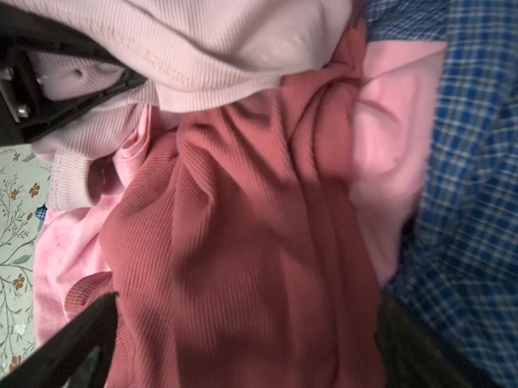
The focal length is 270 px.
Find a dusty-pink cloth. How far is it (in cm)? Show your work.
Location: (403, 65)
Edge pixels: (371, 259), (406, 41)
Span in the image = sqrt((406 - 371)**2 + (259 - 41)**2) = 221 px
Physical span ~ 10.8 cm
Depth = focal length * physical span / span in the image = 270 * 10.8 / 221 = 13.2 cm
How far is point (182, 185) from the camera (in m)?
0.12
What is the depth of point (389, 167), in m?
0.12
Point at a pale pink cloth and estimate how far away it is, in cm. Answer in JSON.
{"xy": [218, 14], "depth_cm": 11.4}
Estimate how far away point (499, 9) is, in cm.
11.1
